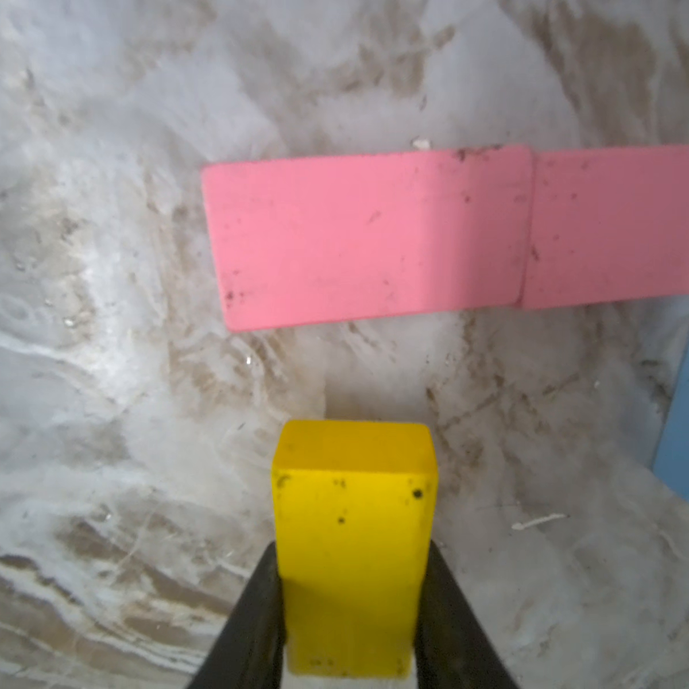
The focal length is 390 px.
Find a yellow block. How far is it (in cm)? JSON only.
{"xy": [353, 472], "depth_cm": 7.1}
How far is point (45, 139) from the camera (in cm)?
7.2
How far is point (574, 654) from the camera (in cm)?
15.1
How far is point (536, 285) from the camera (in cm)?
8.0
